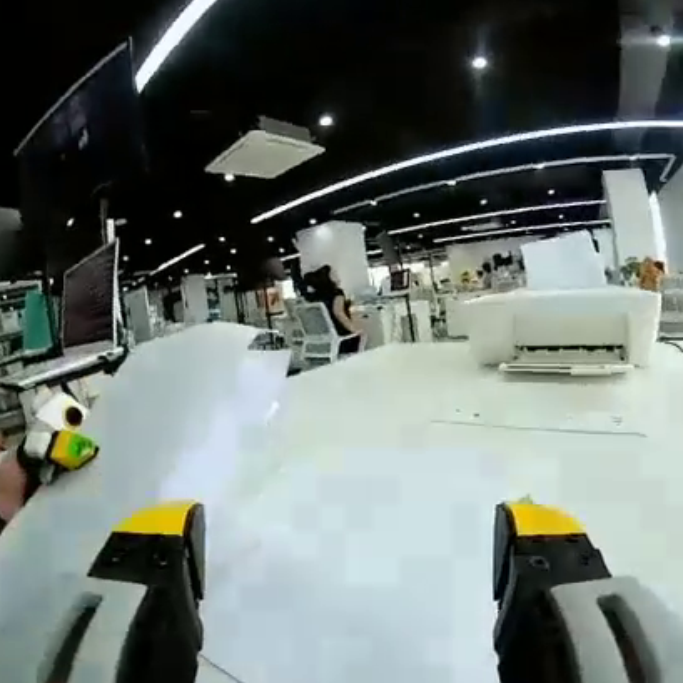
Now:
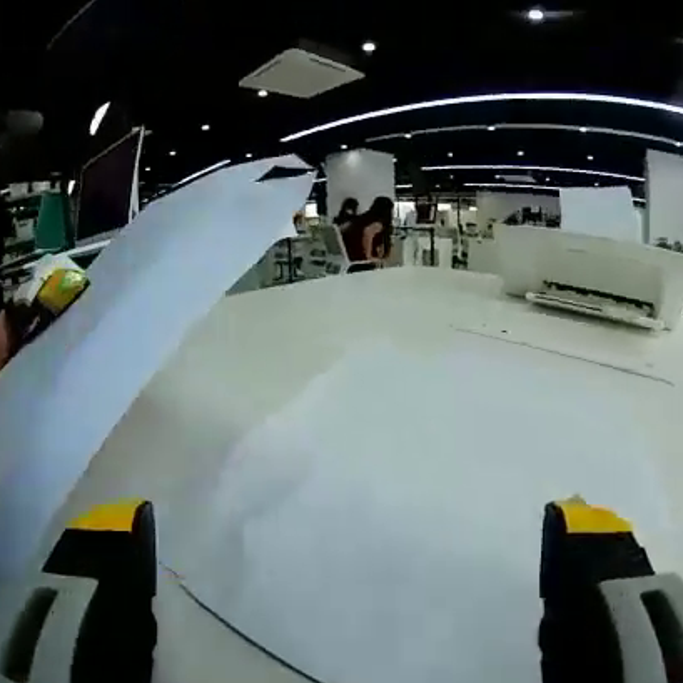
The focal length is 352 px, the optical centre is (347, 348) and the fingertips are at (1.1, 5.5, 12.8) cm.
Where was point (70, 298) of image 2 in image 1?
[82, 460]
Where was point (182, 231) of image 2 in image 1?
[178, 390]
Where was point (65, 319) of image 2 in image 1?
[84, 478]
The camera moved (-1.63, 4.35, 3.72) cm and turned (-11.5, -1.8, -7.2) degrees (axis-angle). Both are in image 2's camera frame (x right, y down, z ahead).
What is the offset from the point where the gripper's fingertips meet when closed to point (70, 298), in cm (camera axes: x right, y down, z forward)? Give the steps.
Same point in image 1: (82, 460)
Lens distortion: too large to triangulate
Estimated depth ≈ 16.5 cm
Right of the camera ≈ -16.9 cm
Down from the camera ≈ -3.1 cm
Offset = (right, down, depth) − fingertips = (-16.9, -3.1, 16.5) − (1.1, 5.5, 12.8) = (-18.0, -8.6, 3.7) cm
Would closing now pinch that exact spot? no
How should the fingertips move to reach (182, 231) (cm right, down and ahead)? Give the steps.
Same point in image 1: (178, 390)
Lens distortion: too large to triangulate
Estimated depth ≈ 16.4 cm
Right of the camera ≈ -8.7 cm
Down from the camera ≈ -6.2 cm
Offset = (right, down, depth) − fingertips = (-8.7, -6.2, 16.4) − (1.1, 5.5, 12.8) = (-9.8, -11.7, 3.6) cm
Would closing now pinch that exact spot? no
